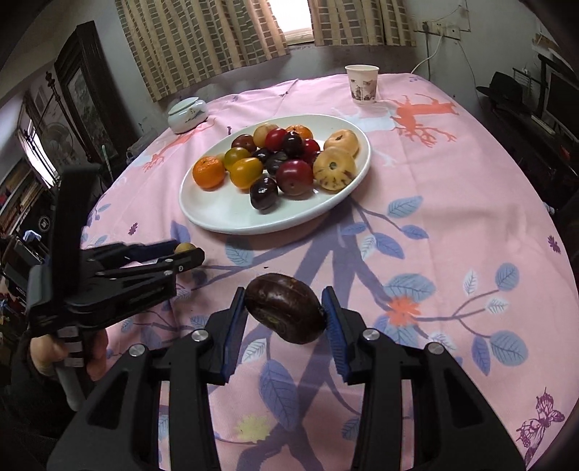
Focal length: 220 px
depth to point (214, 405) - 5 inches
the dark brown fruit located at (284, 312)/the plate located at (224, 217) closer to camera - the dark brown fruit
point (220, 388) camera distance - 5 inches
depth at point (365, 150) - 9 inches
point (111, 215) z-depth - 15 inches
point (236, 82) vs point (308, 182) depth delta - 32 inches
